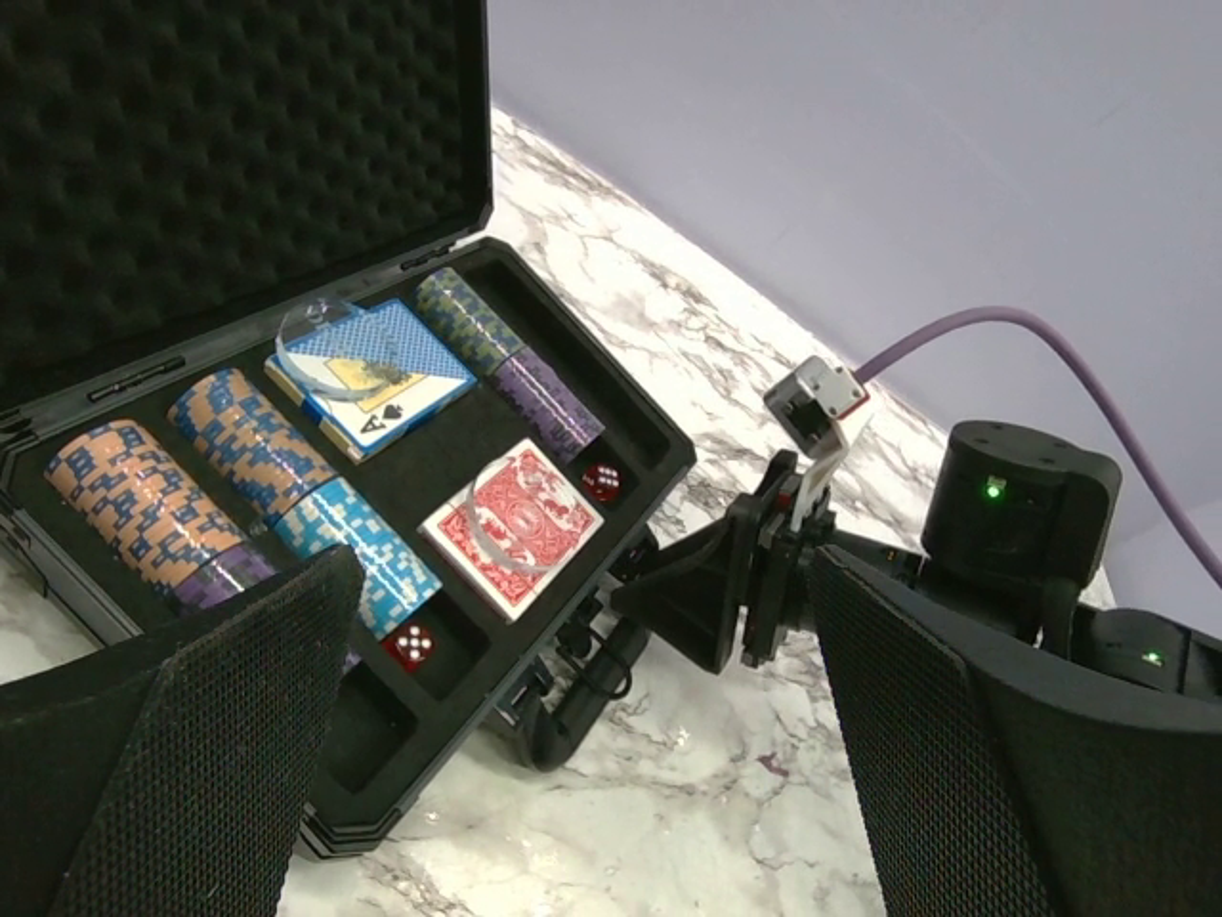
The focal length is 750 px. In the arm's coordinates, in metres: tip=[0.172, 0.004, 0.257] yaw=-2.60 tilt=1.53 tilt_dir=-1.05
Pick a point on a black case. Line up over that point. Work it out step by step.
Black case: pixel (214, 163)
Spot straight below the gripper: (306, 786)
Gap right in the picture ≈ -0.119 m
Gap up in the picture ≈ 0.247 m
Picture right, in the arm's axes = (cos(yaw), sin(yaw)) = (cos(-2.60), sin(-2.60)) = (-0.857, -0.516)
Picture up, in the arm's axes = (-sin(yaw), cos(yaw)) = (0.516, -0.857)
Move = gap right · picture right + gap up · picture up = -0.119 · (-0.857, -0.516) + 0.247 · (0.516, -0.857) = (0.229, -0.150) m
New position = tip + move = (0.172, 0.004) + (0.229, -0.150) = (0.401, -0.146) m
Length of the move = √(0.229² + (-0.150)²) = 0.274 m
Lined up already (within 0.02 m)? 0.274 ≥ 0.02, so no
